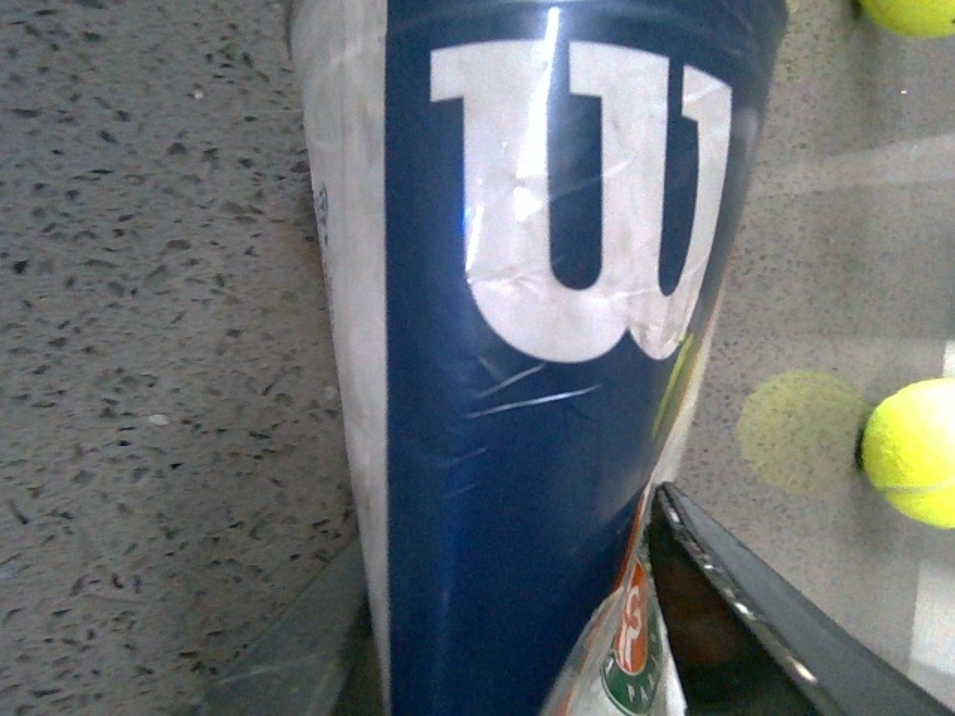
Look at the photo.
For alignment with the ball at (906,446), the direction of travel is right.
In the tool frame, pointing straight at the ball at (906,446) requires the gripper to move down.
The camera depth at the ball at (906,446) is 25.9 cm.
